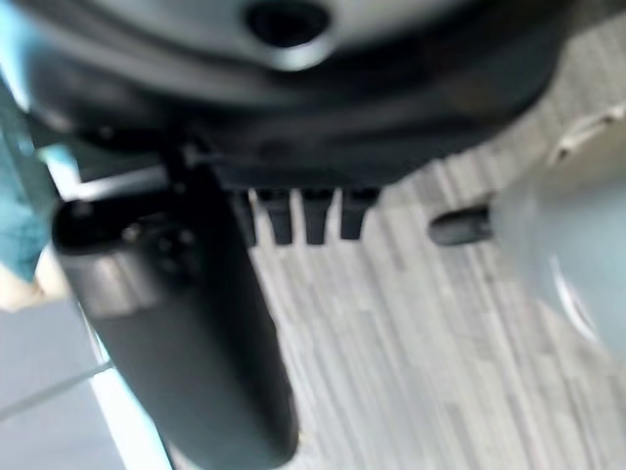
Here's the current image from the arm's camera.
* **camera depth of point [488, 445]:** 681 mm
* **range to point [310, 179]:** 75 mm
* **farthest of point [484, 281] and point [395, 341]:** point [395, 341]
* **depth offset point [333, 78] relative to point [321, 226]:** -114 mm
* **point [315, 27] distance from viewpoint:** 40 mm
